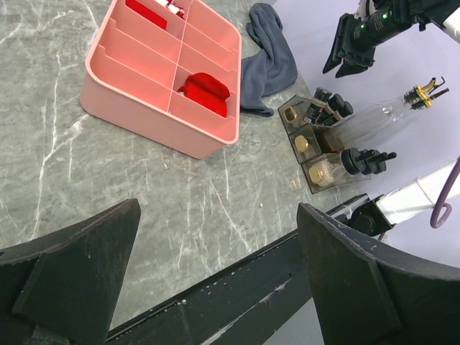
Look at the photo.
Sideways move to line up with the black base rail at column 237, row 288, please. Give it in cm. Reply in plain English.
For the black base rail at column 237, row 288: 1.8 centimetres right.
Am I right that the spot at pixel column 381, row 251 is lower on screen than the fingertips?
Yes.
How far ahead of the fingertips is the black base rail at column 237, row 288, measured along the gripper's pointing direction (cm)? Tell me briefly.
6.2 centimetres.
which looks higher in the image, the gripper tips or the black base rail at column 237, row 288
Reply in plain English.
The gripper tips are higher in the image.
